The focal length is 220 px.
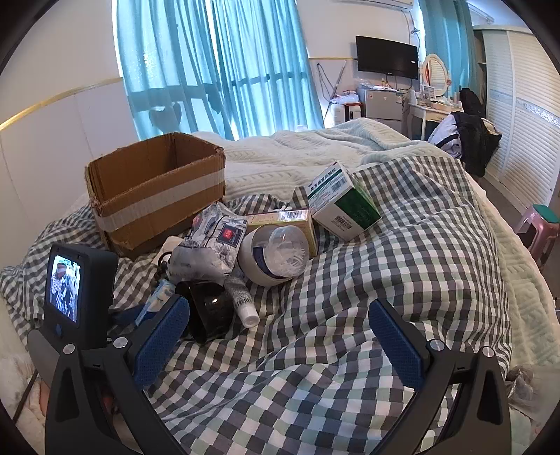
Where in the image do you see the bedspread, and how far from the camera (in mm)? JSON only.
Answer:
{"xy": [385, 280], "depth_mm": 183}

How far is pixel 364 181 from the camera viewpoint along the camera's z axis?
0.382 meters

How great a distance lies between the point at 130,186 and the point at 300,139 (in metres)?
0.585

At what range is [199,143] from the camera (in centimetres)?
44.2

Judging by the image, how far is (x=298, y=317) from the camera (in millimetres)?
207

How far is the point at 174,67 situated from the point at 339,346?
176.6cm

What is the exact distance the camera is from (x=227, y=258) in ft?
0.767

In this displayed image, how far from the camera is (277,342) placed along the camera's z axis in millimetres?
206

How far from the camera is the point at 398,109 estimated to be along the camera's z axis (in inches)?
62.80

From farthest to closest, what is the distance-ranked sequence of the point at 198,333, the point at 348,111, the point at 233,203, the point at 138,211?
the point at 348,111
the point at 233,203
the point at 138,211
the point at 198,333

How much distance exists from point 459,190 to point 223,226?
1.355 feet

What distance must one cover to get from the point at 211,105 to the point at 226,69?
2.143 feet

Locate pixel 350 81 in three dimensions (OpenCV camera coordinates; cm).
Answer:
(75.1, -162.7, 177.2)

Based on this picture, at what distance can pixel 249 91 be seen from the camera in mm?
2044

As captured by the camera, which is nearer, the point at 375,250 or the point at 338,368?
the point at 338,368

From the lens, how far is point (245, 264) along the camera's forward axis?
0.856ft

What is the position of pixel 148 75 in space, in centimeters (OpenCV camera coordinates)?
(-80.8, -98.1, 86.4)

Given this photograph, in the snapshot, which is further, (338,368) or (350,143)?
(350,143)
